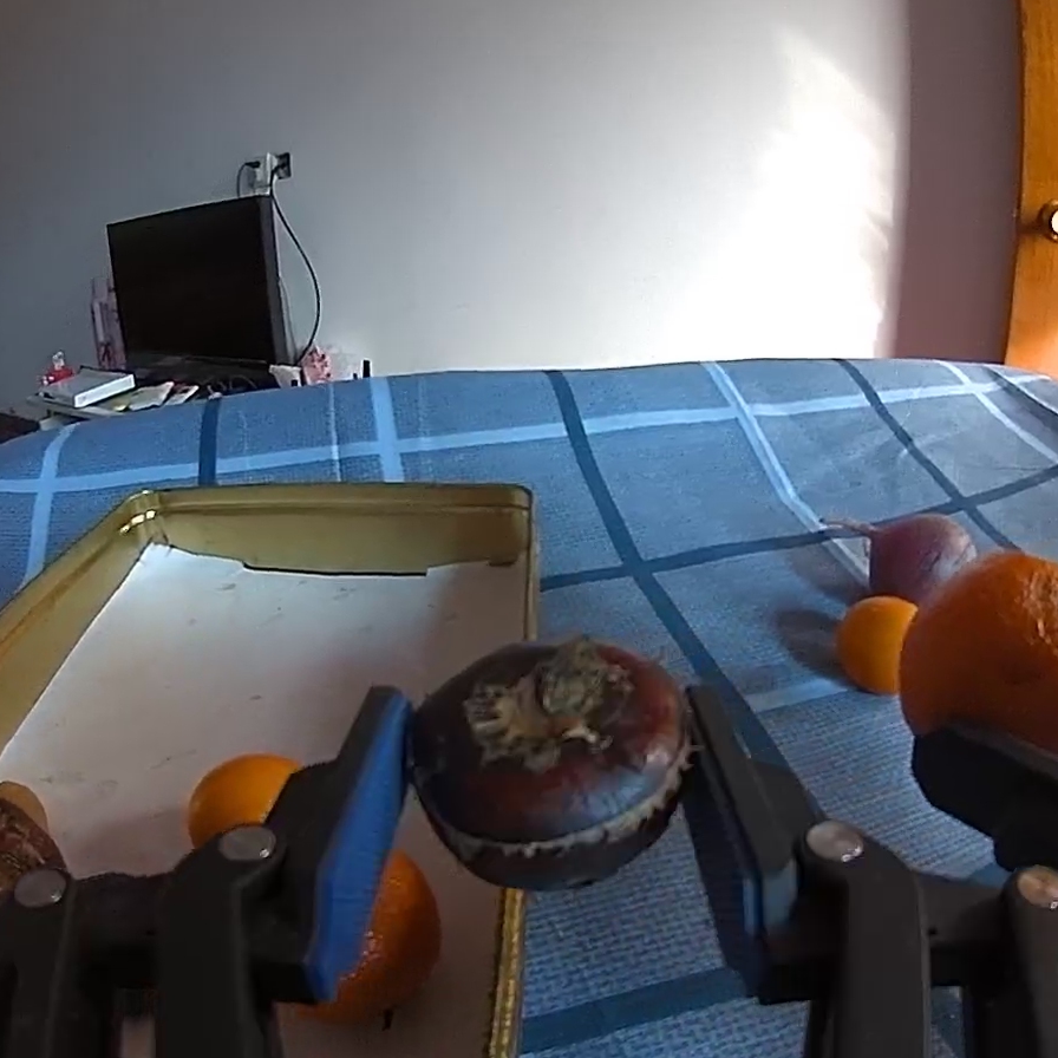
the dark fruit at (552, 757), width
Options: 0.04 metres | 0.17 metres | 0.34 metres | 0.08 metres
0.04 metres

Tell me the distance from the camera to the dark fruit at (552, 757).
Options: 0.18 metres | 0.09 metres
0.09 metres

